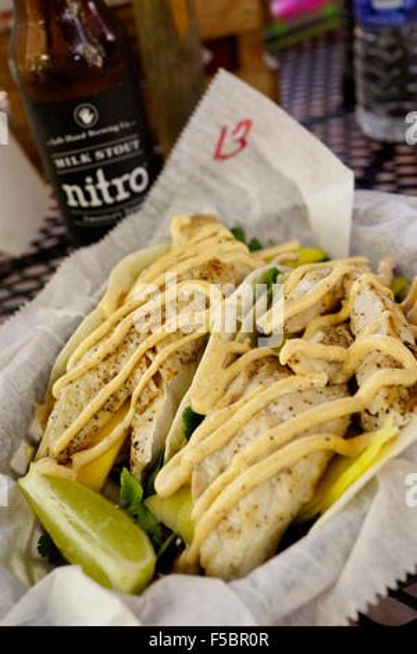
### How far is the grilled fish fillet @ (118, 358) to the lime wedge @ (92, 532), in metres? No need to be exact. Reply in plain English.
The actual distance between the grilled fish fillet @ (118, 358) and the lime wedge @ (92, 532) is close to 0.08 m.

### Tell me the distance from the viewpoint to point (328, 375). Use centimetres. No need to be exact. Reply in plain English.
Seen from the camera, point (328, 375) lies at a depth of 35 cm.

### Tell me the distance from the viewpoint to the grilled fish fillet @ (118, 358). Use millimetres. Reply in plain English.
Seen from the camera, the grilled fish fillet @ (118, 358) lies at a depth of 388 mm.

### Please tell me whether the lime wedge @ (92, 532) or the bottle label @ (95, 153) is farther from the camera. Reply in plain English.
From the camera's viewpoint, the farther of the lime wedge @ (92, 532) and the bottle label @ (95, 153) is the bottle label.

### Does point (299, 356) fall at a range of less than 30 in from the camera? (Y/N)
Y.

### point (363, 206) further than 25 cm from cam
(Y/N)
Y.

